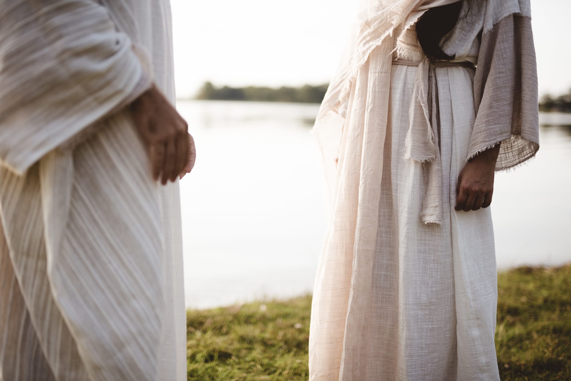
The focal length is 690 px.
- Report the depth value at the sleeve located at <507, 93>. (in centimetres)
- 162.6 centimetres
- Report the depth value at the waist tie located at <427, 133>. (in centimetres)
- 168.1 centimetres
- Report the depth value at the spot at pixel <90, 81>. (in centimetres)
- 116.8 centimetres
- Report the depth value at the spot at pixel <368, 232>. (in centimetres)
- 172.7 centimetres
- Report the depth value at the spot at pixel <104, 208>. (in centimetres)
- 121.8 centimetres
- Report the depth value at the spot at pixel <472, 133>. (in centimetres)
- 164.9 centimetres
